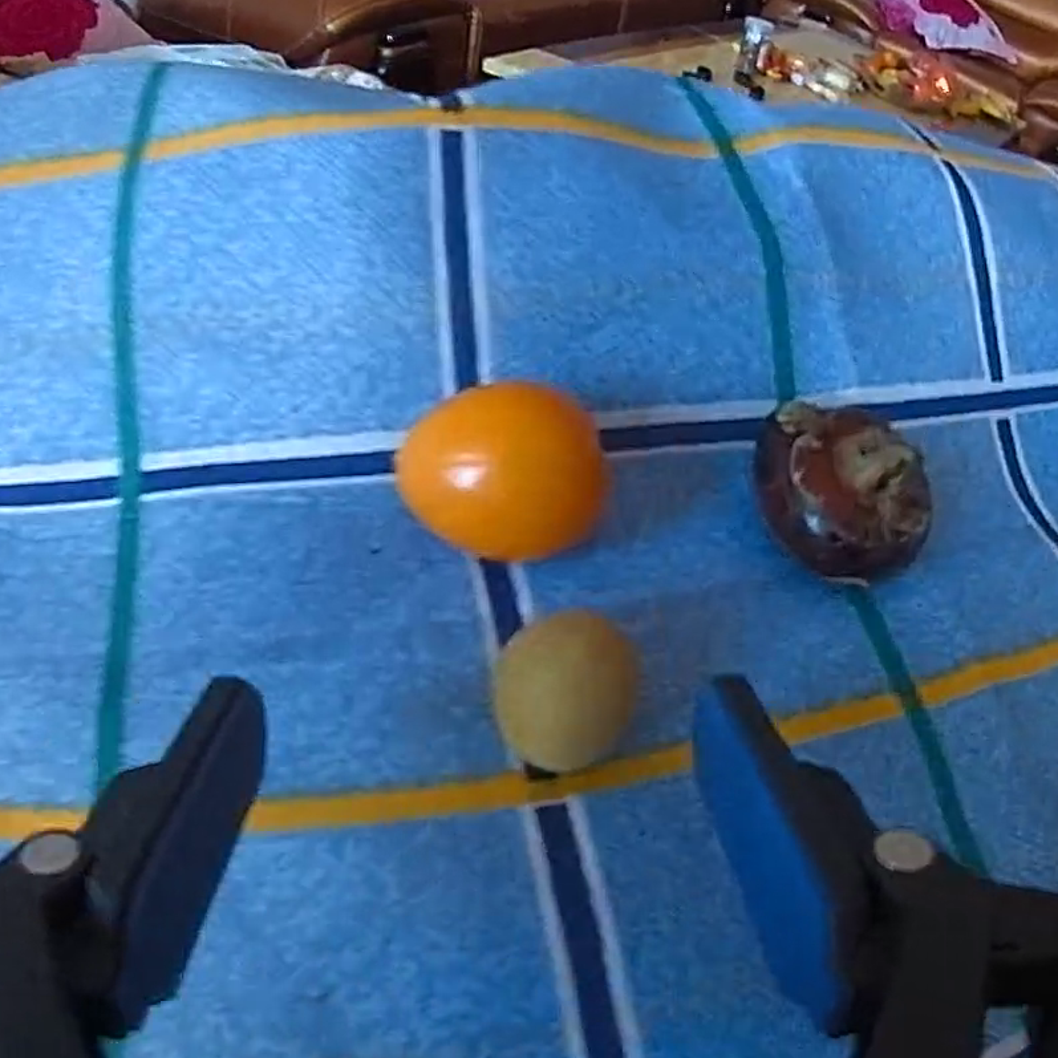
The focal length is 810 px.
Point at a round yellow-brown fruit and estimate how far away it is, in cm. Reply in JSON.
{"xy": [570, 671], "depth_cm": 12.8}
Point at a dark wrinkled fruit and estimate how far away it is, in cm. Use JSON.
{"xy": [835, 479], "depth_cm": 15.8}
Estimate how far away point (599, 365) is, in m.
0.182
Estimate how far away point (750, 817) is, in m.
0.085
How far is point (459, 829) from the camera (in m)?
0.127
